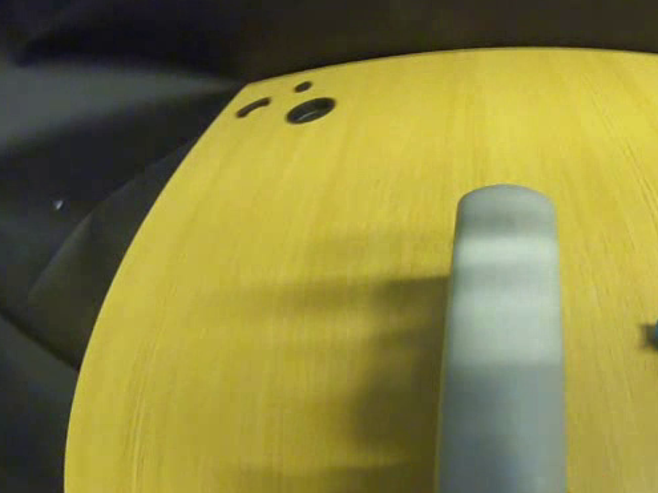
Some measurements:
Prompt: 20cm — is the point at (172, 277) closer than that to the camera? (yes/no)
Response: No

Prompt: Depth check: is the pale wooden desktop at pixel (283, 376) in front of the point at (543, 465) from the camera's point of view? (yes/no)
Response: No

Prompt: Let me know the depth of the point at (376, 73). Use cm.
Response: I'd estimate 46.3cm.

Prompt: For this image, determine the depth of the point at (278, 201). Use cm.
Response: That's 35.1cm.

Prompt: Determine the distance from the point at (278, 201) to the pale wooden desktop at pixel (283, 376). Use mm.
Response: Around 169mm.

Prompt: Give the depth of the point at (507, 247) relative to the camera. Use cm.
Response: 12.7cm from the camera.

